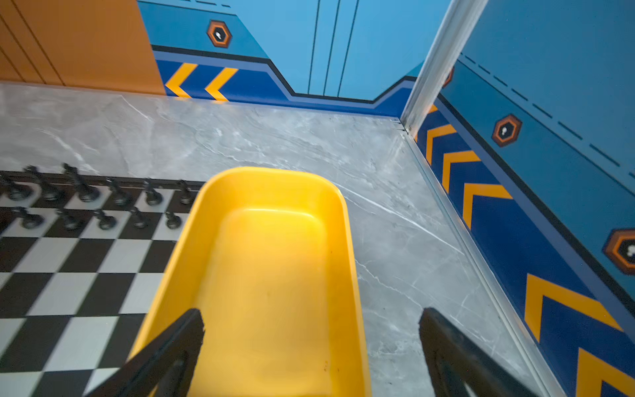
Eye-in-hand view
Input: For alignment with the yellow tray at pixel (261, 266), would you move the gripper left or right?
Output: left
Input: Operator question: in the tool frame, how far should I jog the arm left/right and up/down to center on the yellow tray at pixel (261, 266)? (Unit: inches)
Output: 2.1 inches left / 4.0 inches down
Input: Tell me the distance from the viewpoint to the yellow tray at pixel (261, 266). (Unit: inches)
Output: around 10.2 inches
